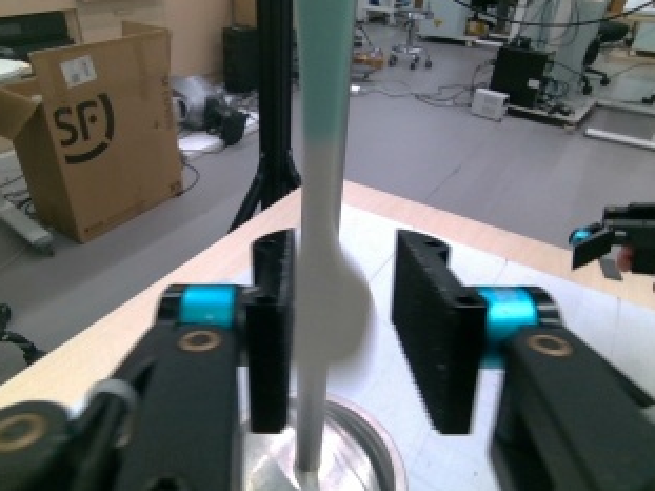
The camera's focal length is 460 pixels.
Say which is nearer to the lens: the spot at pixel <270, 57> or the spot at pixel <68, 304>.
the spot at pixel <270, 57>
Camera-to-spot at pixel <34, 237> range?
152 cm
Work out how far the spot at pixel <430, 161> is from the camera's viewpoint.
249 cm
If you stretched a string from the spot at pixel <34, 237> straight to the spot at pixel <270, 57>, how long would it be?
106 cm
How far away from the viewer does the spot at pixel <144, 249> sit?
163 cm
closest to cam between the spot at pixel <460, 251> and the spot at pixel <220, 232>?
the spot at pixel <460, 251>
